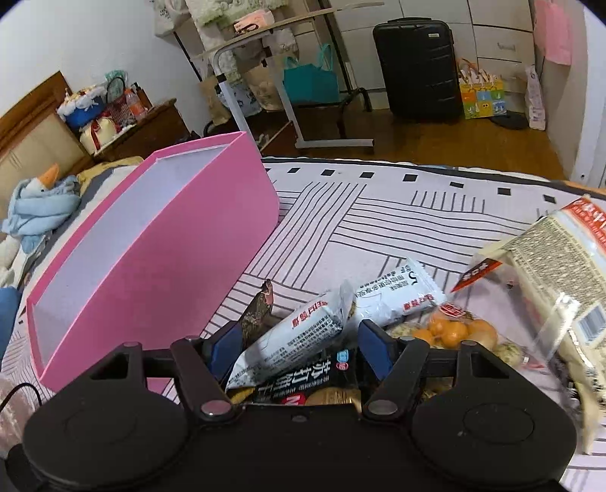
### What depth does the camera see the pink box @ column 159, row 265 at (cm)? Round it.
approx. 20 centimeters

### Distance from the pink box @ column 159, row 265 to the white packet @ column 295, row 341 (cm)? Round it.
approx. 13 centimeters

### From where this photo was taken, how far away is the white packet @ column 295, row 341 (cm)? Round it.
approx. 15 centimeters

